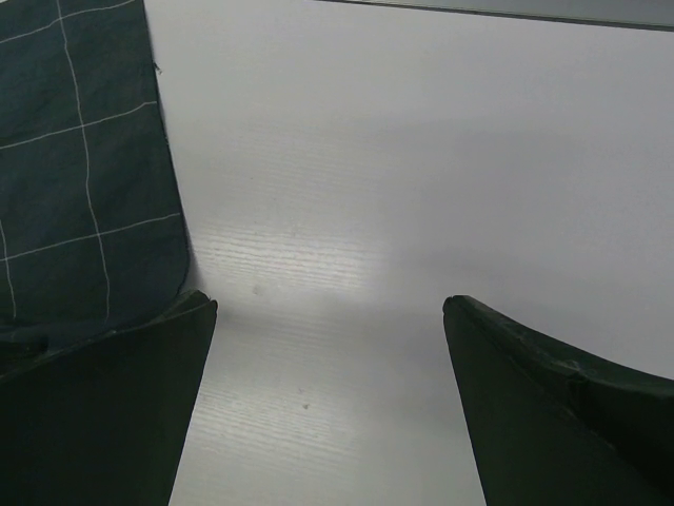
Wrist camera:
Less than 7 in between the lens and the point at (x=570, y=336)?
Nope
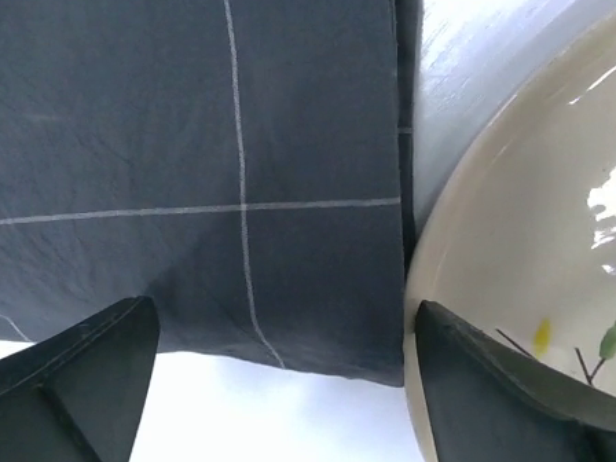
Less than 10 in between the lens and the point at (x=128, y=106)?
Yep
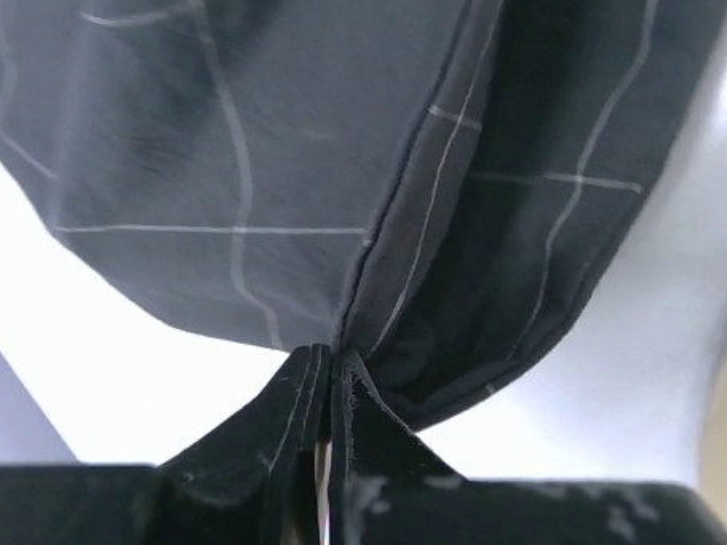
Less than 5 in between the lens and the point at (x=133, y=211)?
Nope
